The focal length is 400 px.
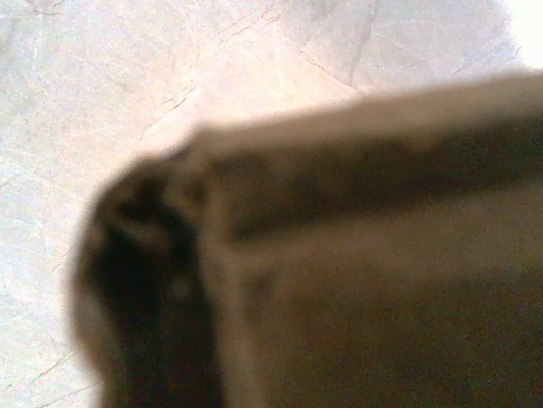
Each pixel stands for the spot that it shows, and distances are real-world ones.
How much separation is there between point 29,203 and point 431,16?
27.9cm

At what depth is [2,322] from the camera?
0.611ft

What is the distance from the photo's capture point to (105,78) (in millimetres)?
188

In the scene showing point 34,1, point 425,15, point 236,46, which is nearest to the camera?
point 34,1

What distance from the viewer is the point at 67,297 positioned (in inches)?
7.82

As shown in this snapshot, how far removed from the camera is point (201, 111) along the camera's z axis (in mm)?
214

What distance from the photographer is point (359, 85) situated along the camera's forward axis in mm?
261

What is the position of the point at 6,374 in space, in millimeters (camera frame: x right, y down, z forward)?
(-127, 82, 191)

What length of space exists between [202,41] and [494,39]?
24.7 cm

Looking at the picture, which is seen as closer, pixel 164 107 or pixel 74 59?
pixel 74 59

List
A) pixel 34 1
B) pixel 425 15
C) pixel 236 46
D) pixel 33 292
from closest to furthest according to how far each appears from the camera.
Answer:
pixel 34 1 < pixel 33 292 < pixel 236 46 < pixel 425 15

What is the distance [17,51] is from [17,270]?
0.321 feet

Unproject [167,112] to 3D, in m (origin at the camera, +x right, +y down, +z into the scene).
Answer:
(-0.053, -0.047, 0.205)

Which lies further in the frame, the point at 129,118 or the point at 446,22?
the point at 446,22

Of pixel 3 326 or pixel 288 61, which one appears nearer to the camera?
pixel 3 326

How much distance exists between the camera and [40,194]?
18.4 centimetres

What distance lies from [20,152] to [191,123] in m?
0.08

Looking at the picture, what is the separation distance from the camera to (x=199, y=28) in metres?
0.20

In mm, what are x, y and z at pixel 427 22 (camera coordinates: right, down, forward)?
(110, -128, 280)

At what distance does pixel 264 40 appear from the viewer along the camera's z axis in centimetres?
22.3

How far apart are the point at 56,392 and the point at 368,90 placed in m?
0.25

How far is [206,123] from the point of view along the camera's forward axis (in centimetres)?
21.7

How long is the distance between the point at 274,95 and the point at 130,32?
0.08 m
